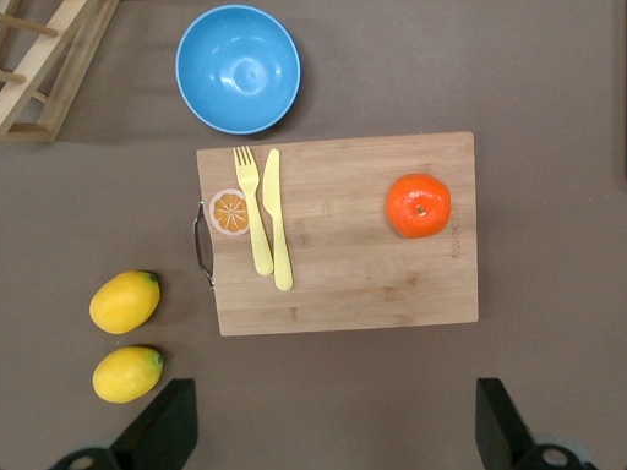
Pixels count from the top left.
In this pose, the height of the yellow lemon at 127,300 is 58 millimetres.
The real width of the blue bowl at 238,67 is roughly 133 millimetres.
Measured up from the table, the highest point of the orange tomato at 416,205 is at 72 millimetres.
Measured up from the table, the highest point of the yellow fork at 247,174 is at 20 millimetres.
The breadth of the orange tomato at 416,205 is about 70 millimetres.
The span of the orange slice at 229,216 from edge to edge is 46 millimetres.
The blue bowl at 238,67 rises 49 millimetres from the table.
